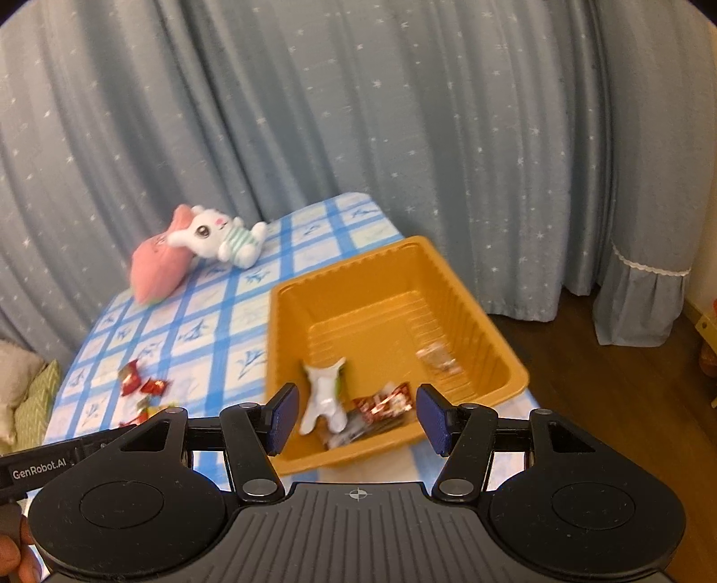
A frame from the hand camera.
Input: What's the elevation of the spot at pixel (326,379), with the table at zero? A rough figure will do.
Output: about 3 cm
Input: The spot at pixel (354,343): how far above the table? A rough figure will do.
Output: about 0 cm
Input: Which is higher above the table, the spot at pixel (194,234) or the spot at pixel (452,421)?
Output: the spot at pixel (452,421)
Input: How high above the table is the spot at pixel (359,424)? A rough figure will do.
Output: about 3 cm
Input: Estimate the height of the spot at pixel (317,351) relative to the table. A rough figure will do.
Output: about 0 cm
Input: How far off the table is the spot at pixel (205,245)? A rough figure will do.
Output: about 9 cm
